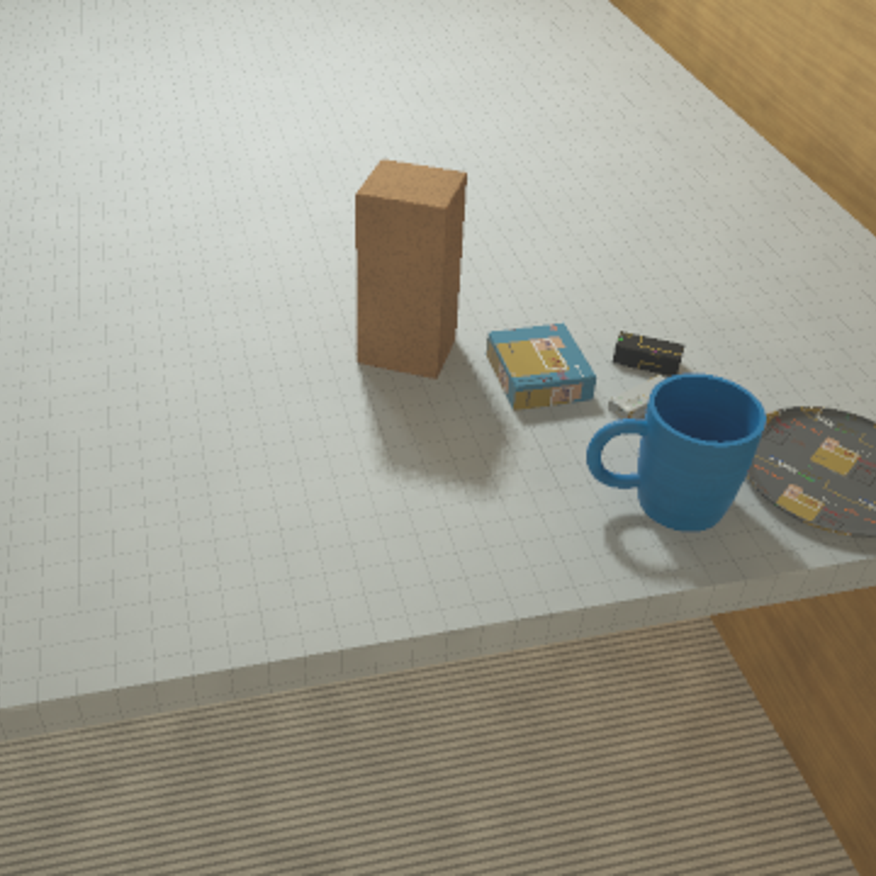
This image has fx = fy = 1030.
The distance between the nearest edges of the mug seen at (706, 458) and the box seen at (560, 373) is 8.4 cm.
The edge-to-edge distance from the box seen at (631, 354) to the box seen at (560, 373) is 3.2 cm.
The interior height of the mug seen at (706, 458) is 8.1 cm.
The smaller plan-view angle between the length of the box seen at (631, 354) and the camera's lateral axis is 18 deg.
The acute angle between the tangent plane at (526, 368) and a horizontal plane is 0 deg.
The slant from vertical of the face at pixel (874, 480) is 90 deg.
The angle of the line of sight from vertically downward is 49 deg.
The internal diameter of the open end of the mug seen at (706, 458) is 6.6 cm.
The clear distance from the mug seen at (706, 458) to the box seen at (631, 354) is 10.7 cm.
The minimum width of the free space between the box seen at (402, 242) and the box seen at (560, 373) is 2.9 cm.
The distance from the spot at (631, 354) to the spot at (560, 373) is 7.4 cm.
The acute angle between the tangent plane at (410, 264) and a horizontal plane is 90 deg.
